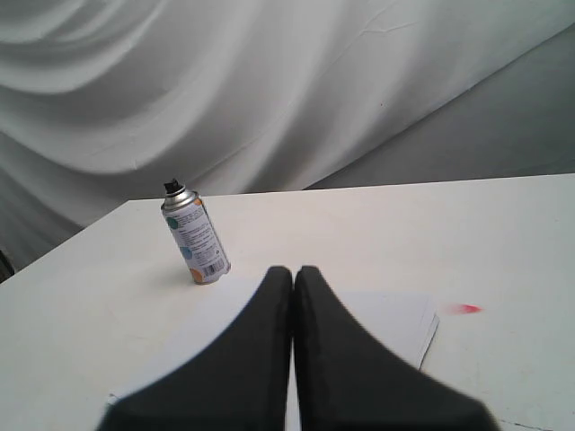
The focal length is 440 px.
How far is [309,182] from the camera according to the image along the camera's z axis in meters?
1.134

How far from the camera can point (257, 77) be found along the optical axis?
41.67 inches

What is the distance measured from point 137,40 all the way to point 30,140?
694 millimetres

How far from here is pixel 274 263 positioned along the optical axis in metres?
0.650

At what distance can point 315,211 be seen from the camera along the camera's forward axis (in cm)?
76.3

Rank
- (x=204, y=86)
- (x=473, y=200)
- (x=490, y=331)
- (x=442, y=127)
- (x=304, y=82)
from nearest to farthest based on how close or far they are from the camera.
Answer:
(x=490, y=331), (x=473, y=200), (x=442, y=127), (x=304, y=82), (x=204, y=86)

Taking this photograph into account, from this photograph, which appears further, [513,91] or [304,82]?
[304,82]

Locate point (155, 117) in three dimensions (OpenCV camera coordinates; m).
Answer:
(-0.378, -0.231, 1.281)

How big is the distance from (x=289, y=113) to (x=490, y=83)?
43.0 centimetres

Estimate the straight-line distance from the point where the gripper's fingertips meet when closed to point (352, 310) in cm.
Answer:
39.3

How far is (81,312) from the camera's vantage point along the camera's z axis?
2.337 ft

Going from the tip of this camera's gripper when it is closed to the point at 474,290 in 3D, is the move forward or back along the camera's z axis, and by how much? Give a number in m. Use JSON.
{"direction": "forward", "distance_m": 0.348}

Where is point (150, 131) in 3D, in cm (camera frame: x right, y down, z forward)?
(-40.2, -19.4, 130.9)

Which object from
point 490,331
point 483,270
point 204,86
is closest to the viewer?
point 490,331

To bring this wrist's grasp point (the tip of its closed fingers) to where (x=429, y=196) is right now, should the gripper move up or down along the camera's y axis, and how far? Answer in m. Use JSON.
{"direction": "up", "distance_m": 0.035}

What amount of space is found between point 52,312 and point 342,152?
673 millimetres

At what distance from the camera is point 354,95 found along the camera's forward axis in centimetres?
97.4

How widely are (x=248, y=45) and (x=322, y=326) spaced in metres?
1.021

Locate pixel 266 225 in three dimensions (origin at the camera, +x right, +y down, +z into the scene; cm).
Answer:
(-3.6, 5.0, 77.4)

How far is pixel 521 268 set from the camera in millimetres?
474

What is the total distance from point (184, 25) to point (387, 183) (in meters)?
0.624

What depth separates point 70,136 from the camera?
4.866 ft

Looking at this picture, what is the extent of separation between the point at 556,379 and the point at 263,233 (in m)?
0.477

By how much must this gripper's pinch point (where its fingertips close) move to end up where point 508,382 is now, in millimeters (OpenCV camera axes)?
(177, 117, 242)

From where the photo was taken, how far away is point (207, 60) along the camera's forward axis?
1116 mm

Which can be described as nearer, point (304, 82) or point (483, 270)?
point (483, 270)

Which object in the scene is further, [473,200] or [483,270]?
[473,200]
